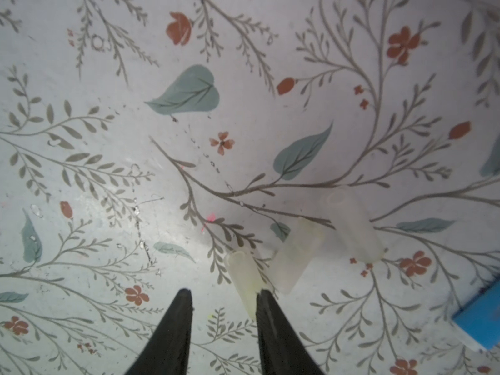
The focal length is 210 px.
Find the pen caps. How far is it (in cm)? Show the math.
Location: (297, 256)
Endpoints: (275, 287), (315, 222)
Span in the image = √((315 − 275)² + (287 − 222)²) = 76 px
True span ≈ 4.5 cm
Depth = focal length × true span ÷ span in the image = 210 × 4.5 ÷ 76 = 12.4 cm
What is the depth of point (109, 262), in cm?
12.6
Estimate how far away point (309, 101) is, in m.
0.10
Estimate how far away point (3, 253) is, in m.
0.13
